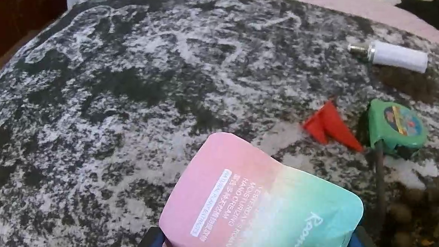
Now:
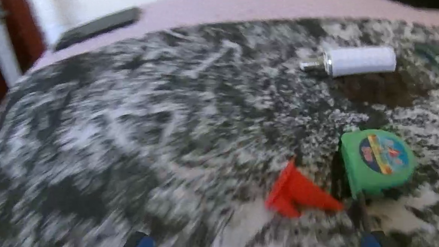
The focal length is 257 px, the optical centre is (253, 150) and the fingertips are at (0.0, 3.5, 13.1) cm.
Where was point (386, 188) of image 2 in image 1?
[400, 145]
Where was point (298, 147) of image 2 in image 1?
[334, 99]
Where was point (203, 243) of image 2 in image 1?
[245, 137]
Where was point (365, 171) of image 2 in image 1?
[385, 126]
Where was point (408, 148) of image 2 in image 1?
[423, 126]
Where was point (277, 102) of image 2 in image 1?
[323, 66]
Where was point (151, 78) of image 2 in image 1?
[221, 19]
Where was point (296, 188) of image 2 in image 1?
[329, 121]
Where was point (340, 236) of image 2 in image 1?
[356, 169]
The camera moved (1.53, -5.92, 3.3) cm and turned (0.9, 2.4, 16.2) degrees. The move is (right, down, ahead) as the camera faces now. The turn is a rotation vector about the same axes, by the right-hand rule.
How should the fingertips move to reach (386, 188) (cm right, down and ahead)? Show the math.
In image 1: (400, 145)
Lens distortion: too large to triangulate
Depth ~ 15.7 cm
Right of the camera ~ 9.1 cm
Down from the camera ~ 2.5 cm
From the fingertips = (right, down, depth) - fingertips = (9.1, 2.5, 15.7) - (0.0, 3.5, 13.1) = (9.1, -1.0, 2.6) cm
Would closing now pinch that exact spot? no
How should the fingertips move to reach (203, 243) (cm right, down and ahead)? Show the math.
In image 1: (245, 137)
Lens distortion: small
Without the rotation = (245, 137) rotated by (-0.9, -2.4, -16.2) degrees = (232, 145)
Disparity in y = 145 - 243 = -98 px
Pixels from centre = 145 - 150 = -5 px
Depth = (focal length * move down - pixels from centre * move ahead) / disparity = (257 * (-5.92) - (-5) * 3.3) / (-98) = (-1521.44 - (-16.5)) / (-98) = -1504.94 / (-98) = 15.4 cm
Right of the camera ~ -3.2 cm
Down from the camera ~ 5.9 cm
From the fingertips = (right, down, depth) - fingertips = (-3.2, 5.9, 15.4) - (0.0, 3.5, 13.1) = (-3.2, 2.4, 2.3) cm
Would closing now pinch that exact spot? no
